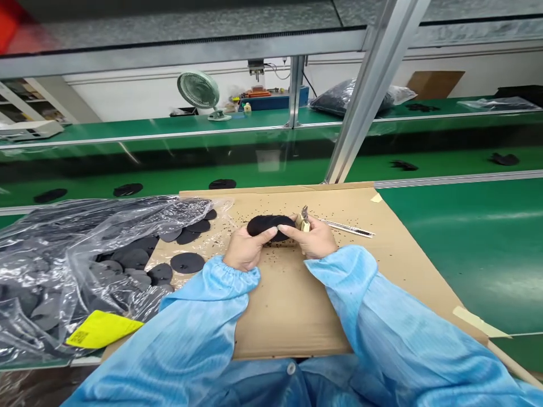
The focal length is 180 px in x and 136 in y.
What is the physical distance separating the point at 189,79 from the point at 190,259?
1137 millimetres

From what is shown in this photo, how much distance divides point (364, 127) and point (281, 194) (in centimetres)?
26.5

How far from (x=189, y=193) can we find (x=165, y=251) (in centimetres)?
21.3

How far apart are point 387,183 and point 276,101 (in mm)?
1250

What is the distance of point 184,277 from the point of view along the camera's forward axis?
1.104 ft

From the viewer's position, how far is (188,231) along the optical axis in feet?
1.370

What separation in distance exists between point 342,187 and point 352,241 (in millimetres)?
201

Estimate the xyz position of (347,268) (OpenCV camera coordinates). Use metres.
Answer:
(0.112, 0.127, 0.269)

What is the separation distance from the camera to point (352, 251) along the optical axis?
277 mm

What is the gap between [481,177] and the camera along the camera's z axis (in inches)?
20.43

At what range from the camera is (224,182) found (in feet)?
1.864

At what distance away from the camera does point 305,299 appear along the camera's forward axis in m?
0.314

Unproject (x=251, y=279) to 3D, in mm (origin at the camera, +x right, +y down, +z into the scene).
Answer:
(-33, 165, 290)

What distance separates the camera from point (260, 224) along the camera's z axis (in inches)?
12.60

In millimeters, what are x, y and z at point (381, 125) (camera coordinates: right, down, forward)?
(685, -649, 1135)

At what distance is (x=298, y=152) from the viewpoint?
1.581 metres

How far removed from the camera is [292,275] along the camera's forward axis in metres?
0.339
